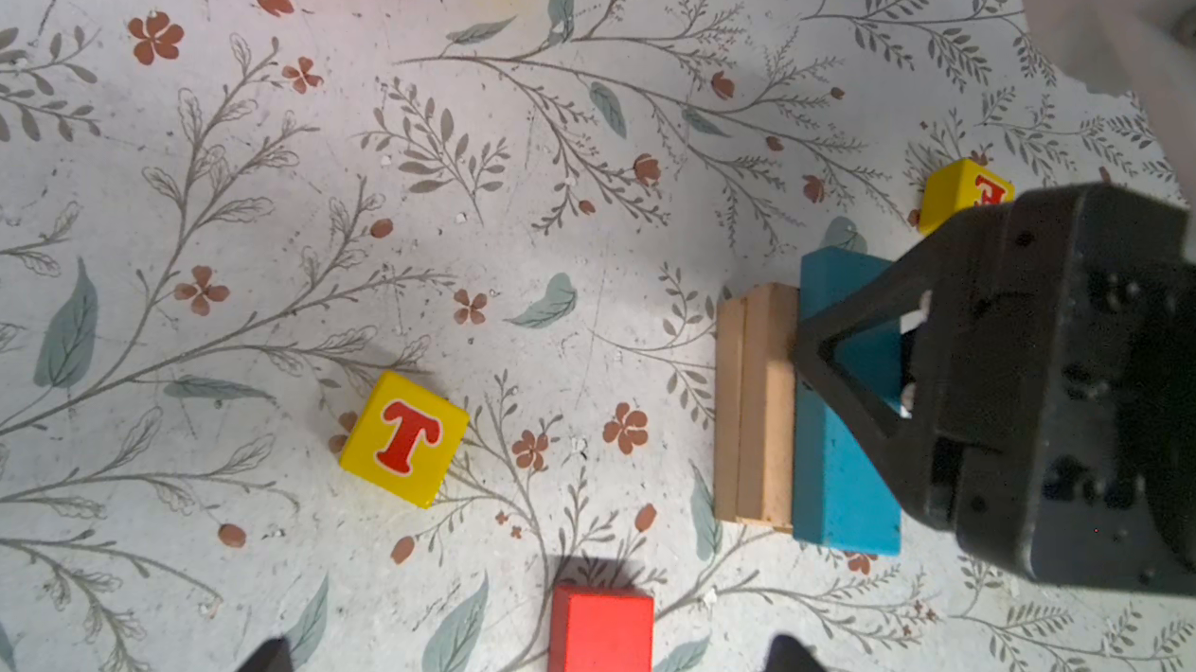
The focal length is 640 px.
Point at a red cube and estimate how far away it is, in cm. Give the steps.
Location: (600, 647)
Edges: (549, 645), (652, 650)
Apparent size = √((652 − 549)² + (650 − 645)²) = 103 px
True size ≈ 3.3 cm
Depth = focal length × true size / apparent size = 640 × 3.3 / 103 = 20.5 cm
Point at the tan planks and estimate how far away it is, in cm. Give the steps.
Location: (755, 401)
Edges: (716, 405), (795, 407)
Apparent size = √((795 − 716)² + (407 − 405)²) = 79 px
True size ≈ 2.8 cm
Depth = focal length × true size / apparent size = 640 × 2.8 / 79 = 22.7 cm
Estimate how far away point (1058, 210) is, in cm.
11.5
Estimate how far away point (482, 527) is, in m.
0.208
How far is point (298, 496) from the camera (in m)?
0.194
